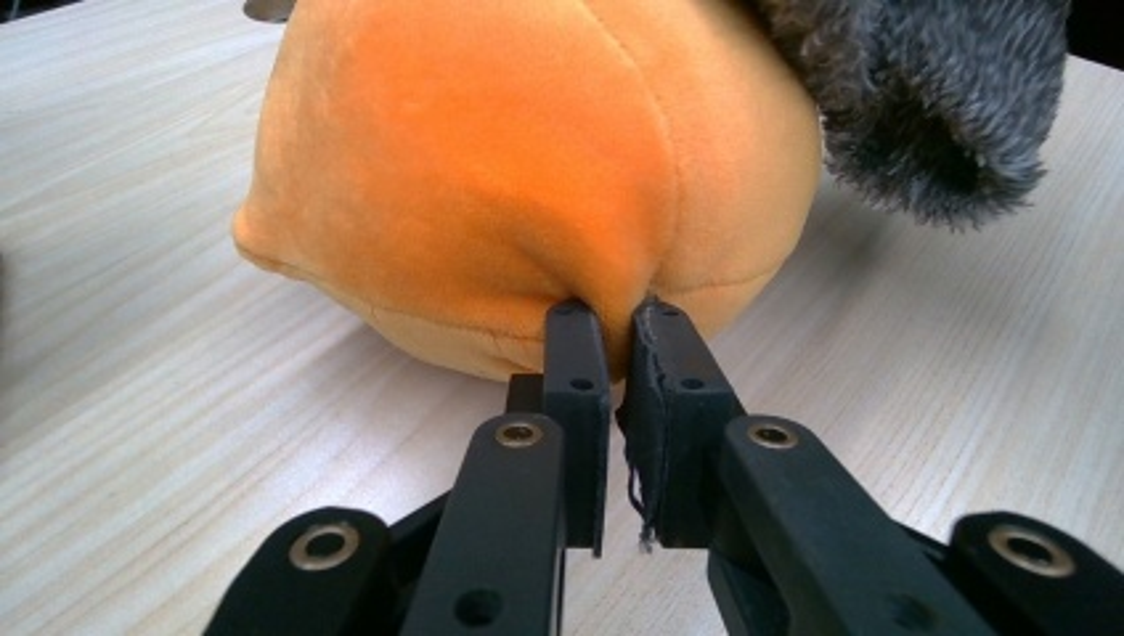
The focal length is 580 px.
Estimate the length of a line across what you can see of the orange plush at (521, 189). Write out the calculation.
Physical size ≈ 12.3 cm
Edges: (253, 189), (812, 189)
Size in the image = 812 - 253 = 559 px
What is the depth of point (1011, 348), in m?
0.181
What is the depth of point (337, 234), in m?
0.111
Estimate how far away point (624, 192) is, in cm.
9.3
